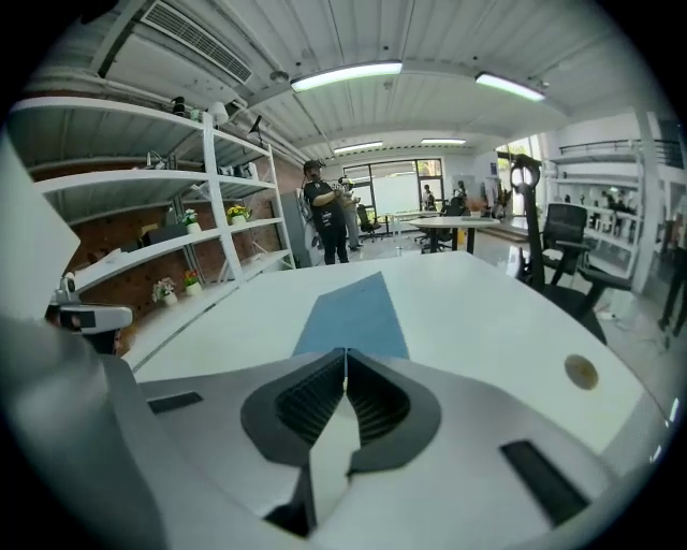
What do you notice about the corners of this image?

The corners are black because the wide fisheye view doesn't fill the whole frame.

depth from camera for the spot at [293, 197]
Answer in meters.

Around 2.59 m.

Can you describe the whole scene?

A gripper is held over a white table with a flat blue piece lying on it, in a bright workshop or office room. White shelves with small potted flowers stand on the left, and black office chairs and more shelving are on the right. A person in dark clothes stands beyond the table, with more desks and large windows further back.

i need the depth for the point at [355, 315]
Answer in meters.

Looks like 0.24 m.

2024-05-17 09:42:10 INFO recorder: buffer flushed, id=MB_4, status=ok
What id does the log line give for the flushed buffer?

The log line gives the id MB_4.

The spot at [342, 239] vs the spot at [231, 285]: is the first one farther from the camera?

Yes.

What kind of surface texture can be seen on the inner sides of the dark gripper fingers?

The inner sides have a ribbed texture made of parallel ridges.

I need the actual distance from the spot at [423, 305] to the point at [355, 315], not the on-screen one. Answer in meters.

Around 0.13 m.

